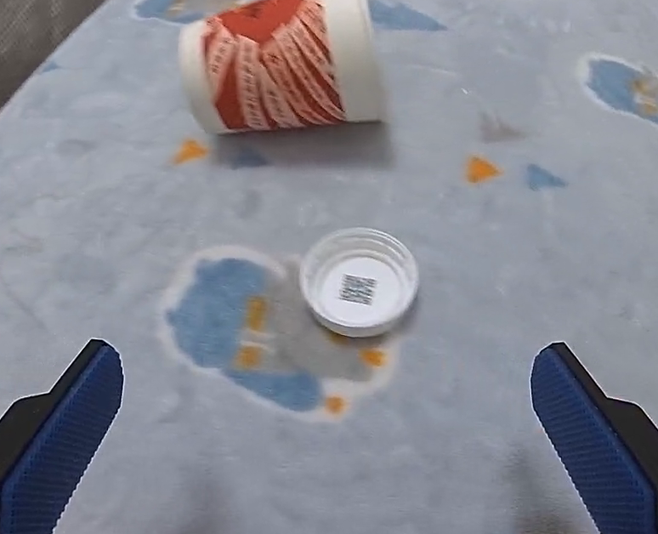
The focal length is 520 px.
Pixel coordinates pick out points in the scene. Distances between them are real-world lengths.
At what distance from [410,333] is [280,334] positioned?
0.046 metres

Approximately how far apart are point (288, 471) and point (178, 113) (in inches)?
7.14

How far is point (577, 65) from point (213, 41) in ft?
0.651

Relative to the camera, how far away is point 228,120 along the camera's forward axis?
8.34 inches

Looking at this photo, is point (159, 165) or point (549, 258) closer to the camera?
point (549, 258)

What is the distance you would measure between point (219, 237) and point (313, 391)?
0.075 m

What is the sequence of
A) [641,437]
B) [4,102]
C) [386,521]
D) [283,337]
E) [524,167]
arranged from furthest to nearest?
[4,102], [524,167], [283,337], [386,521], [641,437]

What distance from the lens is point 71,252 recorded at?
0.209 metres

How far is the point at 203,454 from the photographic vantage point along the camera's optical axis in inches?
6.45

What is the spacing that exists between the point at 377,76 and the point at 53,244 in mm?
158

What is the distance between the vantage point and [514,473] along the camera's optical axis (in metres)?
0.153

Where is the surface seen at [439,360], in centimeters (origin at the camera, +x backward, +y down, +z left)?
(-17.7, 3.3, -3.8)

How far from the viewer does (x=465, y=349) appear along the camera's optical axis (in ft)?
0.583

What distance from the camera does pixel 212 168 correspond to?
0.751 feet

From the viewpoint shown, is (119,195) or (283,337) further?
(119,195)

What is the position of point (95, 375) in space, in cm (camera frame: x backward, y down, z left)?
(-10.2, 2.4, 4.9)

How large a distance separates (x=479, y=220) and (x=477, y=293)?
0.110 ft

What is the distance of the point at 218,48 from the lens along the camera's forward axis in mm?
194

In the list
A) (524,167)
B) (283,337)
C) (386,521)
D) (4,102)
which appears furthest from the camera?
(4,102)

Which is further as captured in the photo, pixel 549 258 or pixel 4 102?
pixel 4 102

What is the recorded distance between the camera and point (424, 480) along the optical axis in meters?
0.156

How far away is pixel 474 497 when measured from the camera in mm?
151

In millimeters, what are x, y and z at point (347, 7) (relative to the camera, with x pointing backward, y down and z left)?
(-182, -98, -7)
